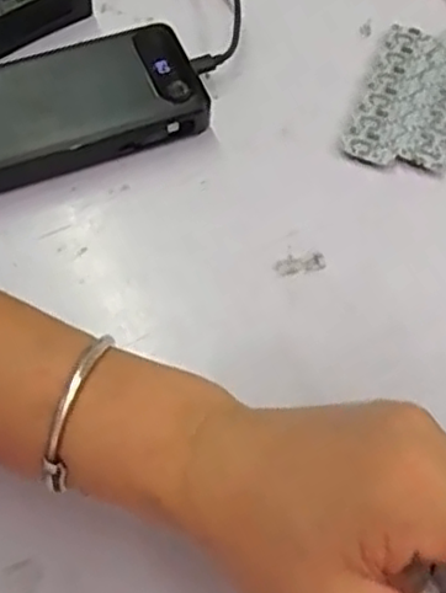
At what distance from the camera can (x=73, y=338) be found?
0.295 m

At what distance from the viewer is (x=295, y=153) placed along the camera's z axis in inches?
17.28

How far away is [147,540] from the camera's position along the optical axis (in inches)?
13.41

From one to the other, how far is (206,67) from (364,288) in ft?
0.518

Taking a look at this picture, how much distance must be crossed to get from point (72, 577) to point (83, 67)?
25.4 centimetres

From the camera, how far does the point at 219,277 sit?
1.303 feet

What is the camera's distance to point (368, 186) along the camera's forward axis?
1.403ft

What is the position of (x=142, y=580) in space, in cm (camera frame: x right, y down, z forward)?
(-3.4, 11.4, 33.5)

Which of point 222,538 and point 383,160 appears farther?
point 383,160

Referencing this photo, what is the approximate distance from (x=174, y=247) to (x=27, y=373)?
0.463 feet

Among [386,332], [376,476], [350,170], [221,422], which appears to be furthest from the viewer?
[350,170]

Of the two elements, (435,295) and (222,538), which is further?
(435,295)

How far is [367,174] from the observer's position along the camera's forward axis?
16.98 inches

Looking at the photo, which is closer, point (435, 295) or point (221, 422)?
point (221, 422)

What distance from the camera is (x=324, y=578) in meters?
0.240

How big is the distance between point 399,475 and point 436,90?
290 millimetres

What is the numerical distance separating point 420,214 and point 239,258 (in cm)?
9.9

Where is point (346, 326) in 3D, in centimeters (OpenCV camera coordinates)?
(5.9, 1.3, 38.9)

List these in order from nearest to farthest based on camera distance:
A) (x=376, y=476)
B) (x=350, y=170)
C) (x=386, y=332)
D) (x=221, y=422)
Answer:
(x=376, y=476) → (x=221, y=422) → (x=386, y=332) → (x=350, y=170)

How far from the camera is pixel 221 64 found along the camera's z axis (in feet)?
1.501

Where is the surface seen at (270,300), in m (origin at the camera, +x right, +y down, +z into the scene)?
(0.023, 0.001, 0.394)

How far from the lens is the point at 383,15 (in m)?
0.491

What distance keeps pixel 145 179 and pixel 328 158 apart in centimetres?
10.2
